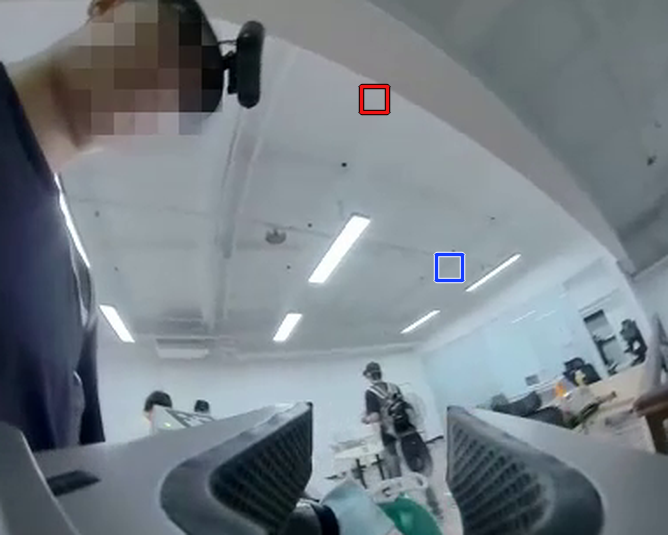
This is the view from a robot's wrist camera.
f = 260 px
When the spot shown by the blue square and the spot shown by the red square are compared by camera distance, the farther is the spot shown by the blue square.
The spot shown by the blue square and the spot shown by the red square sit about 3.70 m from each other.
